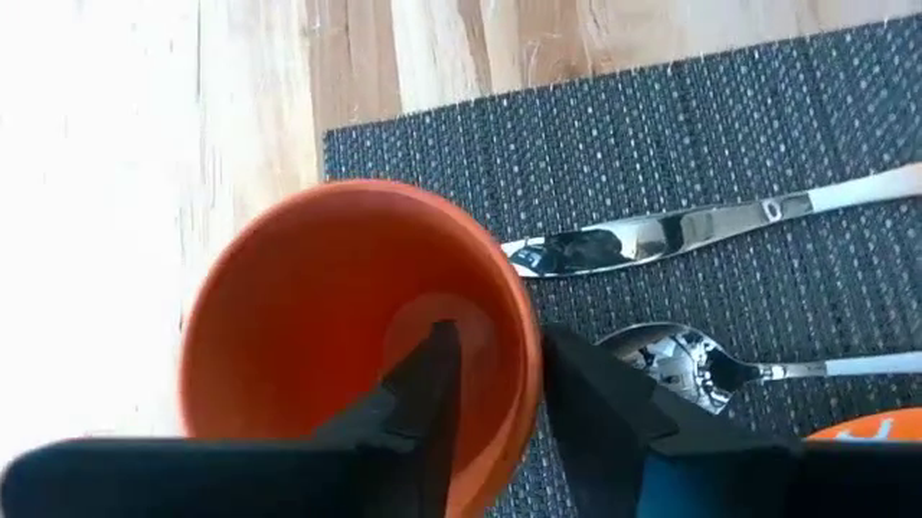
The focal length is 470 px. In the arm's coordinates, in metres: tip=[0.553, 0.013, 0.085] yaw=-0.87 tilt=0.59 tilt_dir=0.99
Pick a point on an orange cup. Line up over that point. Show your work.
Orange cup: pixel (340, 338)
Going straight down, the gripper lands at: (529, 353)
Gap right in the picture: about -0.051 m
Gap up in the picture: about 0.004 m
Picture right, in the arm's axes = (cos(yaw), sin(yaw)) = (cos(-0.87), sin(-0.87)) = (0.645, -0.764)
Picture up, in the arm's axes = (-sin(yaw), cos(yaw)) = (0.764, 0.645)
Move = gap right * picture right + gap up * picture up = -0.051 * (0.645, -0.764) + 0.004 * (0.764, 0.645) = (-0.030, 0.042) m
New position = tip + move = (0.553, 0.013) + (-0.030, 0.042) = (0.523, 0.055) m
Distance to move = sqrt((-0.030)^2 + 0.042^2) = 0.052 m
Lined up to begin with (within 0.02 m)? 0.052 >= 0.02, so no
